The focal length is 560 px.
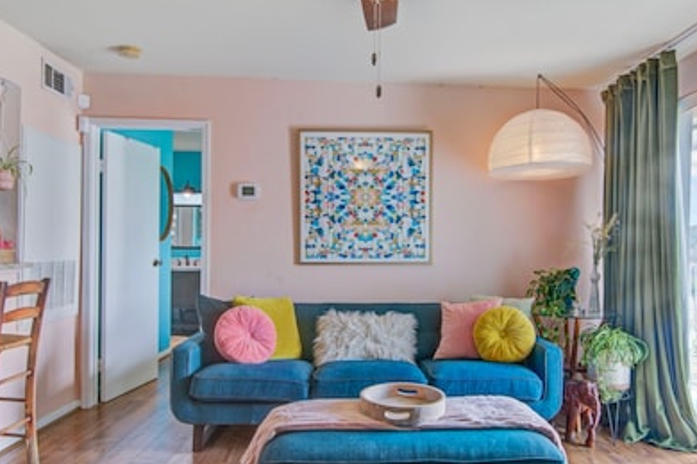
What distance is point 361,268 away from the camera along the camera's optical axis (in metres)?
4.21

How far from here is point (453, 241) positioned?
4.21m

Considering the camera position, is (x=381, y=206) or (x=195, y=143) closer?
(x=381, y=206)

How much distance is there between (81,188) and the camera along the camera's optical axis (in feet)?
13.5

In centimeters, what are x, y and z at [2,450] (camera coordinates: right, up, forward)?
(-191, -122, 328)

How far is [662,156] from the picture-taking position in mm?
3173

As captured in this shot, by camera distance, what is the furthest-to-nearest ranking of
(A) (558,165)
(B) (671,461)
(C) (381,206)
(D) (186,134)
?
(D) (186,134)
(C) (381,206)
(A) (558,165)
(B) (671,461)

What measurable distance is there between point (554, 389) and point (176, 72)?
3.37m

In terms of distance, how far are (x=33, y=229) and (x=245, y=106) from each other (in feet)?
5.31

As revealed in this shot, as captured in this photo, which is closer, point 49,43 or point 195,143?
point 49,43

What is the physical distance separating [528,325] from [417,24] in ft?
6.26

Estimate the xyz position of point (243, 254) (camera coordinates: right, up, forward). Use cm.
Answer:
(-76, -17, 423)

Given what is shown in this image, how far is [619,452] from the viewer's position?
3097 mm

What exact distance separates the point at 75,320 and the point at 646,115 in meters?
4.05

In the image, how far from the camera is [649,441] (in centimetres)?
322

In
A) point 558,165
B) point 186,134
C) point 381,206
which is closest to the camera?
point 558,165

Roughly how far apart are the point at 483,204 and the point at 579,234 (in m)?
0.79

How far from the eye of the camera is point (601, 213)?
13.5 ft

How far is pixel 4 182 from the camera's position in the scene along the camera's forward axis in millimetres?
3242

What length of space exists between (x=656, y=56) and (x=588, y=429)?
228cm

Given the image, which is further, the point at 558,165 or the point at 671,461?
the point at 558,165

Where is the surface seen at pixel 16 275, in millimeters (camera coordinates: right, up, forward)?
(-1890, -252, 3379)

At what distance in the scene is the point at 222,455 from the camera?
319 cm
